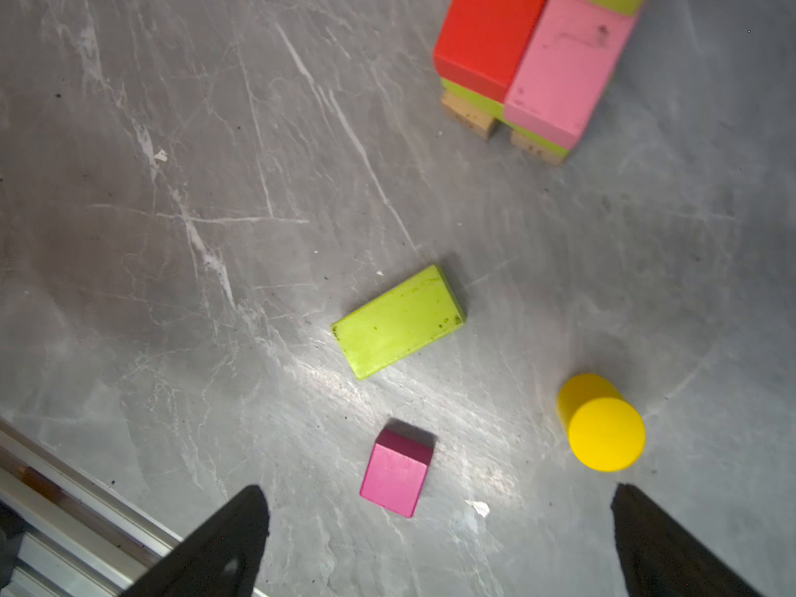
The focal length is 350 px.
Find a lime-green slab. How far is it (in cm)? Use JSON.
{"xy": [399, 321], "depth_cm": 16.8}
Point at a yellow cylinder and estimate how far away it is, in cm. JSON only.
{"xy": [602, 423], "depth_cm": 14.3}
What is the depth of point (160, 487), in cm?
21.9
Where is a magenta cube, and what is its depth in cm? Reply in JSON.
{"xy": [397, 472], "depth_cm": 17.7}
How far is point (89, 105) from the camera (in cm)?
19.5
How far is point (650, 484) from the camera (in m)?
0.173
